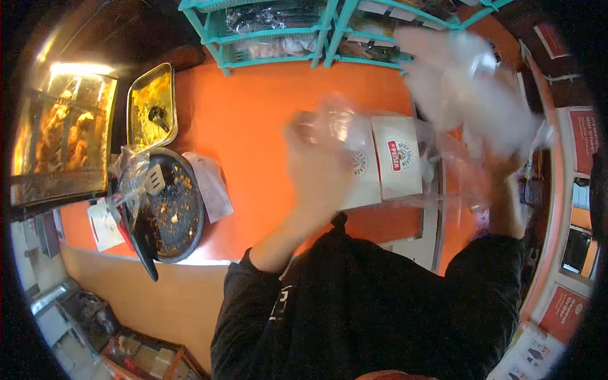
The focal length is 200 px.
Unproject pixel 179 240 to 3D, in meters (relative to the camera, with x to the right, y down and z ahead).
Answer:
(-0.386, 0.132, 0.484)

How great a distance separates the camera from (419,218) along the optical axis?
0.563 m

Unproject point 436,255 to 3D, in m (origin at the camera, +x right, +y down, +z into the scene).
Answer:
(0.442, 0.201, 0.542)

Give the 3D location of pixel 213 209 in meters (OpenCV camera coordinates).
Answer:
(-0.258, 0.034, 0.493)

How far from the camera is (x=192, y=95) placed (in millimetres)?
477

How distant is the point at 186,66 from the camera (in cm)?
43.5

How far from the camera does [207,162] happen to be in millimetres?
481

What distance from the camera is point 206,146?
50.9cm

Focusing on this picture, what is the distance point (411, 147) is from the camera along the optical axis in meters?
0.379

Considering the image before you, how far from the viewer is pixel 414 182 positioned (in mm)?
388

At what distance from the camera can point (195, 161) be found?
17.74 inches

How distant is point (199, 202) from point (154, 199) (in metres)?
0.187

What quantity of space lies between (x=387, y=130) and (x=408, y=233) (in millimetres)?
358

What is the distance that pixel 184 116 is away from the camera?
49.0 cm
